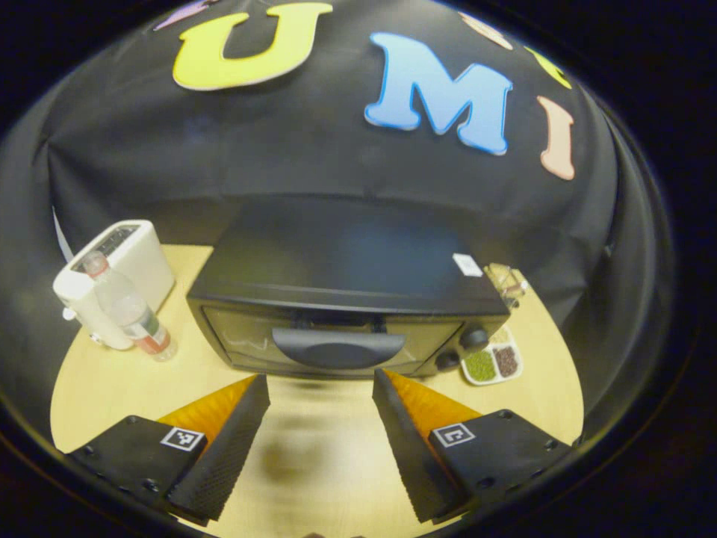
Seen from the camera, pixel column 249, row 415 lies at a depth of 9.7 cm.
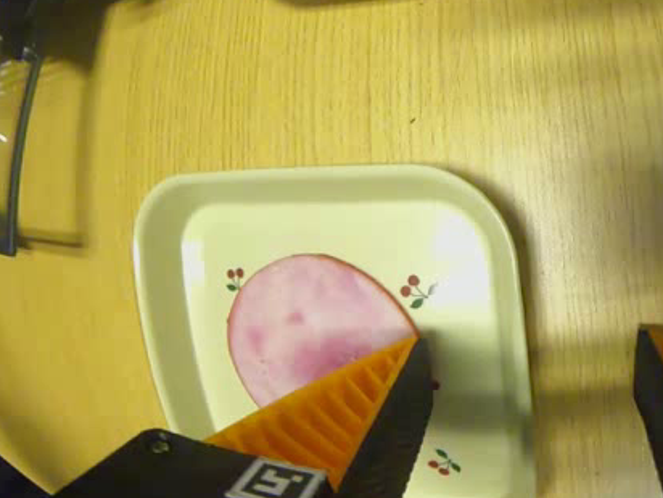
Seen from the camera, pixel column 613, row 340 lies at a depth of 13.5 cm.
